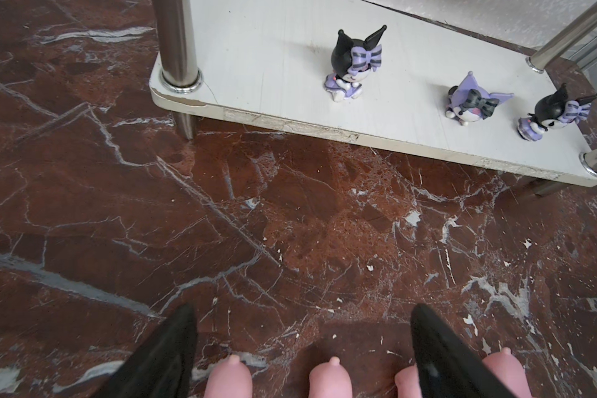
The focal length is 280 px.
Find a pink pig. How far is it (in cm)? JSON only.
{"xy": [329, 378], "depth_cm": 19.0}
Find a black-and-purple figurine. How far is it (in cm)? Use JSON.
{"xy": [556, 111], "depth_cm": 28.1}
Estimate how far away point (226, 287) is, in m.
0.219
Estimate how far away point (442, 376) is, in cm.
7.3
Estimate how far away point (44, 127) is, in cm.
23.3
